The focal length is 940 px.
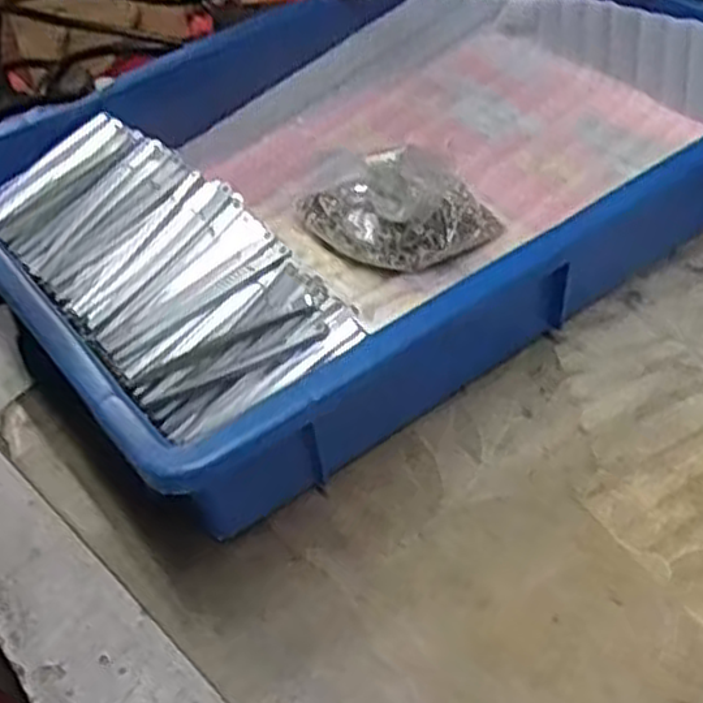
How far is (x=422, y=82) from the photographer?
2.079 ft

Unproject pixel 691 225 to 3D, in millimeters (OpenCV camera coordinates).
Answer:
(181, -67, 495)

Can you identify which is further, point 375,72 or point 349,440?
point 375,72

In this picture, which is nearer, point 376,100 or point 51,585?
point 51,585

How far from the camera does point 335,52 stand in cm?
61.4

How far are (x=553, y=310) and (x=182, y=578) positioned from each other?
0.215 m

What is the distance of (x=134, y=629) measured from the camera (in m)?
0.388

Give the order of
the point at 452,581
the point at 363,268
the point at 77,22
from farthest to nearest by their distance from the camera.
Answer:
the point at 77,22 > the point at 363,268 > the point at 452,581

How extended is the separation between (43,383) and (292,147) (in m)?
0.216

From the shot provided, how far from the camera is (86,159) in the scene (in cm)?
50.0

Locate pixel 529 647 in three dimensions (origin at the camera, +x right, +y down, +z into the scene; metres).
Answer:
(0.071, 0.118, 0.364)

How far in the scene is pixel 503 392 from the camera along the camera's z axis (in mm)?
458

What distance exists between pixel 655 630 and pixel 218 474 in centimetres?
18.5

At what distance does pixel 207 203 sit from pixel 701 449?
0.252 m

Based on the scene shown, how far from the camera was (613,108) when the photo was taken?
1.947 feet

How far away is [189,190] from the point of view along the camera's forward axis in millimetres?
447

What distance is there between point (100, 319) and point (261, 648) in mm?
162

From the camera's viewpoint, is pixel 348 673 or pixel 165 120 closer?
pixel 348 673

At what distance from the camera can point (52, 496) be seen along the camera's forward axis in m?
0.437

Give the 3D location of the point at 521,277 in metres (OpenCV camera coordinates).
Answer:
(0.076, -0.033, 0.417)

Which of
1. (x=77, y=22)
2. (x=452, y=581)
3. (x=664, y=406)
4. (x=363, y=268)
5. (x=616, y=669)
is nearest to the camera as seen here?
(x=616, y=669)

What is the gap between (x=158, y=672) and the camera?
375 millimetres

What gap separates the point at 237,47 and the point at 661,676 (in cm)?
43.0
